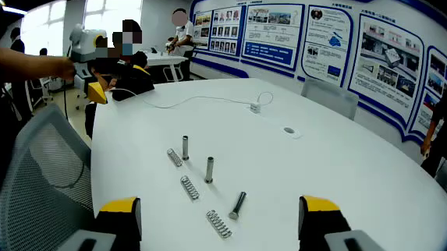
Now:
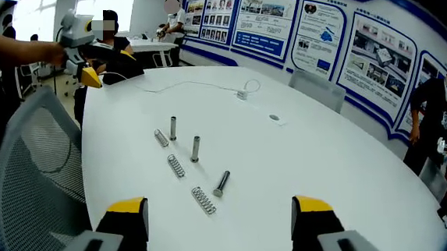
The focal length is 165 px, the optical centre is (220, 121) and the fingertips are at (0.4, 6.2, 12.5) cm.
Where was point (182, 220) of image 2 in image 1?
[196, 245]
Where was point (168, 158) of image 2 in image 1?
[182, 179]
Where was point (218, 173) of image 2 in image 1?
[233, 194]
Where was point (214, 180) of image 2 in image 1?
[229, 202]
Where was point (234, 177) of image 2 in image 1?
[249, 197]
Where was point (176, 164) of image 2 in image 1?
[190, 186]
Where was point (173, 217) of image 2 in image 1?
[187, 241]
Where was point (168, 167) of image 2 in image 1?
[182, 189]
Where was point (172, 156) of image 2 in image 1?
[186, 177]
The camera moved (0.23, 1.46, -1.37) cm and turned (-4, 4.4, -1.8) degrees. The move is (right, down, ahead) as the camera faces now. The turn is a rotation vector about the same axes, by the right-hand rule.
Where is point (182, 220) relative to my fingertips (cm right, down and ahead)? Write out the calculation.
In image 1: (196, 245)
Lens distortion: too large to triangulate
Estimated depth ≈ 21.0 cm
Right of the camera ≈ -5.6 cm
Down from the camera ≈ 14.9 cm
Offset = (right, down, depth) - fingertips = (-5.6, 14.9, 21.0) - (0.4, 6.2, 12.5) = (-6.0, 8.7, 8.5) cm
Is that point where the fingertips would close? no
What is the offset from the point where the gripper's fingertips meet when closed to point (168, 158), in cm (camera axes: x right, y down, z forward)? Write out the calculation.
In image 1: (182, 179)
Lens distortion: small
Without the rotation = (182, 179) rotated by (4, -4.4, 1.8) degrees = (168, 166)
Parallax in y = 166 - 158 = 8 px, too small to triangulate
Estimated depth ≈ 30.8 cm
Right of the camera ≈ -10.2 cm
Down from the camera ≈ 7.3 cm
Offset = (right, down, depth) - fingertips = (-10.2, 7.3, 30.8) - (0.4, 6.2, 12.5) = (-10.6, 1.1, 18.3) cm
Is that point where the fingertips would close? no
